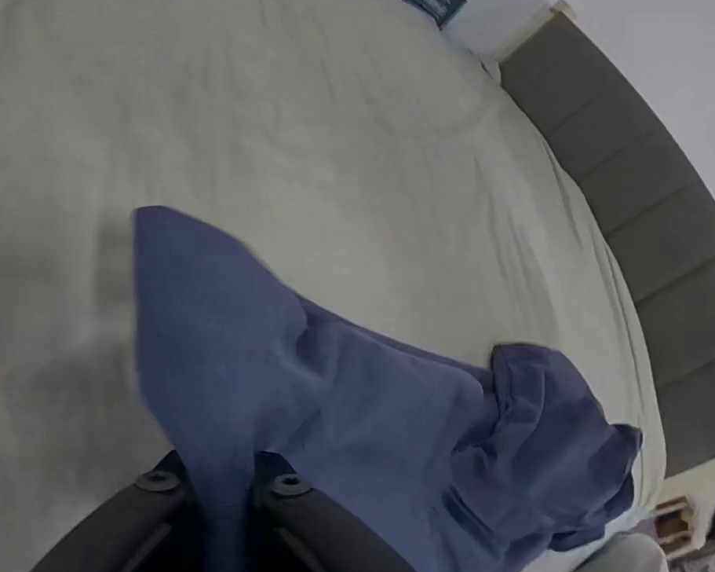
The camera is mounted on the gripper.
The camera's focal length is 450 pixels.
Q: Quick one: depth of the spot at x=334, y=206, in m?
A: About 0.286 meters.
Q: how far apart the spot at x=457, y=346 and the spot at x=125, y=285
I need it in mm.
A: About 243 millimeters.
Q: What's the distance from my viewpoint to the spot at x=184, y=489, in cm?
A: About 8.5 centimeters.
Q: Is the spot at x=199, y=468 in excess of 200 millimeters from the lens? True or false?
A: False.
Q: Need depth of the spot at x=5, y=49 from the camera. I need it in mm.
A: About 145 millimeters.
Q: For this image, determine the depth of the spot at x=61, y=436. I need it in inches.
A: About 4.6 inches.
